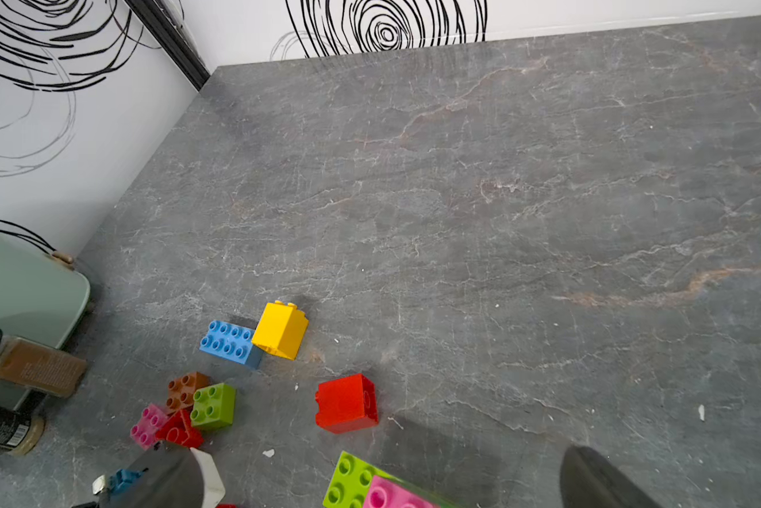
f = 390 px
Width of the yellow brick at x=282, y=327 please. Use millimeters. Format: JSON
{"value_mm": 42}
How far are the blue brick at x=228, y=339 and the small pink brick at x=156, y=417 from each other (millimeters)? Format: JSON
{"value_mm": 91}
